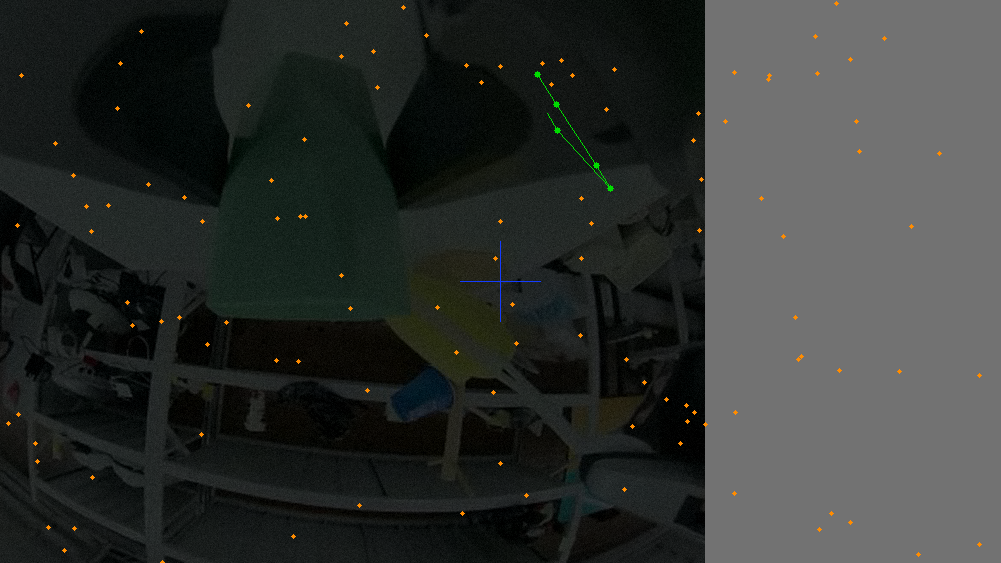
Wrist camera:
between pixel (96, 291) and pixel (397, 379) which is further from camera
pixel (397, 379)
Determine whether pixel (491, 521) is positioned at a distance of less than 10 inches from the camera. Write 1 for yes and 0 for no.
0
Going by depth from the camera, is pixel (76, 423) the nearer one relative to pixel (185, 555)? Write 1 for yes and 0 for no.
0
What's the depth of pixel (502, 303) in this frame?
43.6 inches
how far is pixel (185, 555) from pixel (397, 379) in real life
59.5 inches
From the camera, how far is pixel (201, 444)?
48.1 inches
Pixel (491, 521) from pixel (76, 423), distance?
87.1 inches
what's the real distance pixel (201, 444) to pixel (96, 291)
44.0 inches
